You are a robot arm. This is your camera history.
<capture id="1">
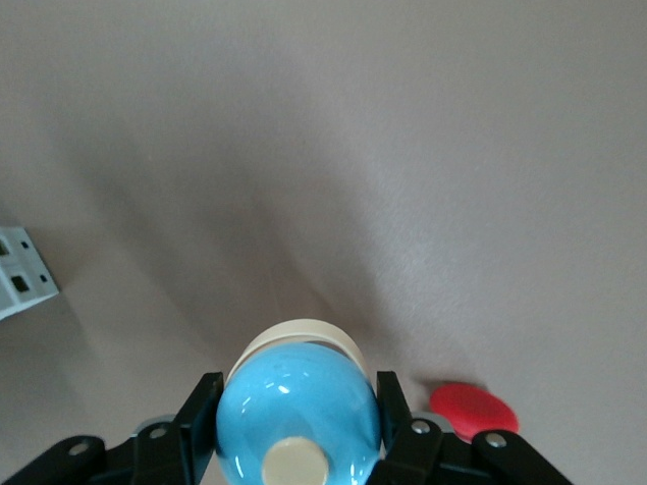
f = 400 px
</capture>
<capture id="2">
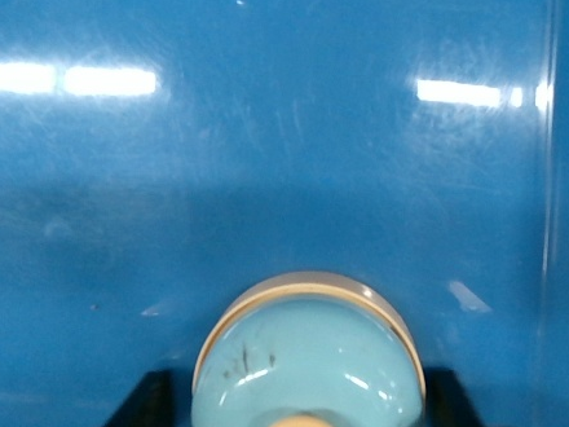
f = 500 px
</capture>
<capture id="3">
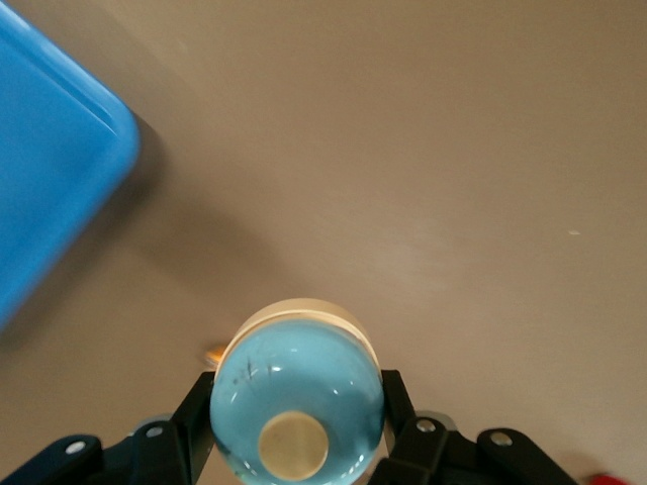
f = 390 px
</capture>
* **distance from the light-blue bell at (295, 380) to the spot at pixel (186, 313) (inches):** 9.2
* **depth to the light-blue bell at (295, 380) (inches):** 4.5
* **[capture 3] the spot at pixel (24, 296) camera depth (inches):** 12.1
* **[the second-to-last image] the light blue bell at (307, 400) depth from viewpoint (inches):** 4.3
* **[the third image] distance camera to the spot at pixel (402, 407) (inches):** 4.9
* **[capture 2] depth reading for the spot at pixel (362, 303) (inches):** 5.2
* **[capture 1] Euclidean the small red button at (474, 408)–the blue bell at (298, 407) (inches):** 3.5
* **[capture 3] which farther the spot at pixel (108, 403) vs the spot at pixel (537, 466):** spot at pixel (108, 403)
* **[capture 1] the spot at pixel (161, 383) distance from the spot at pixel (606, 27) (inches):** 10.4
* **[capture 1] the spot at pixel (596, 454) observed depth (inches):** 7.6
